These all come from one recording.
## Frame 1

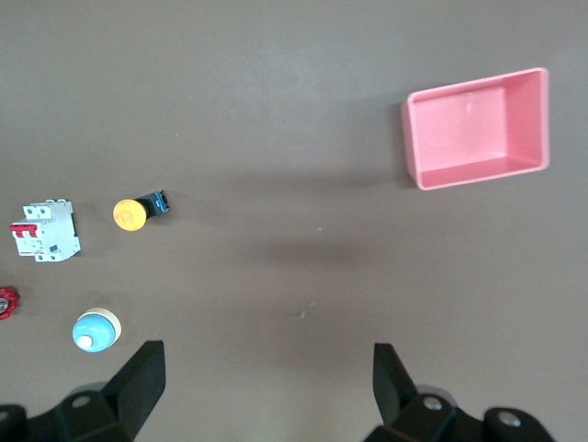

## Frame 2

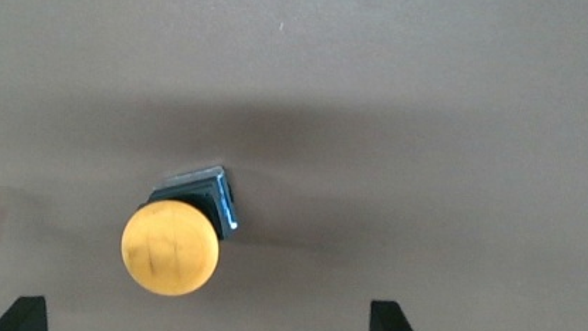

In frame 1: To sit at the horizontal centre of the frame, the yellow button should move right.
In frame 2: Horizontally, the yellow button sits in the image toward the left.
